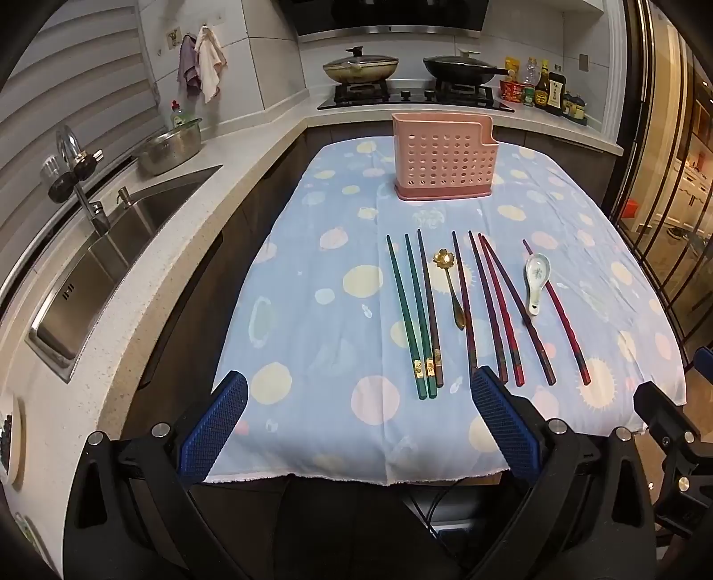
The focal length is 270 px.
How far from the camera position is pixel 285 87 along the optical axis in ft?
3.05

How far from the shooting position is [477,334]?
27.6cm

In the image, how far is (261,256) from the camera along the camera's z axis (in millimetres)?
401

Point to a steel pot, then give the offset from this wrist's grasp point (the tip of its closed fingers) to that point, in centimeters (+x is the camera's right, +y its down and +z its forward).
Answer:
(171,145), offset (-58.9, -49.1, 50.4)

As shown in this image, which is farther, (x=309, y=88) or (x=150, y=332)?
(x=309, y=88)

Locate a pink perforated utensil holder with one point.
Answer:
(445,156)

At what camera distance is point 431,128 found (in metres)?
0.36

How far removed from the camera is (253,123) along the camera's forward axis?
81.9 cm

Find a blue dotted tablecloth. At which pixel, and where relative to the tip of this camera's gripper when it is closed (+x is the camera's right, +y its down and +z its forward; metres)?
(311, 321), offset (-0.052, 0.002, 0.179)

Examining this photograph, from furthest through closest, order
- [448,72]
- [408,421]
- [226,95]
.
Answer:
[448,72] > [226,95] > [408,421]

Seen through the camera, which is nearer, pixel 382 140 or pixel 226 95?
pixel 382 140

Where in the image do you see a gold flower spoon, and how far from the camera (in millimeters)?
[450, 285], 326 millimeters

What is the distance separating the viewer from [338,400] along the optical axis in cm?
24.5

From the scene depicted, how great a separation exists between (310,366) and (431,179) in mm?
357

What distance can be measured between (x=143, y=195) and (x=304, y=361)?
0.77m

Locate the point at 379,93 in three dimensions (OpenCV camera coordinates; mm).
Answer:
(92, -812, 929)

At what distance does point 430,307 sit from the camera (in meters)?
0.31

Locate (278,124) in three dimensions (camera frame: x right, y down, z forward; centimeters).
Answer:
(-27.0, -56.4, 78.9)

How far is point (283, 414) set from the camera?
0.24 metres

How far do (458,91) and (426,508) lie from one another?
4.508 ft

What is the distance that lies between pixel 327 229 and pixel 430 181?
7.69 inches

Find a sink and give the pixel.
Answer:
[111,249]

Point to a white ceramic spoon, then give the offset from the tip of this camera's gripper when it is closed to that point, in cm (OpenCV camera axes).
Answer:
[537,277], offset (24.6, -5.1, 18.5)
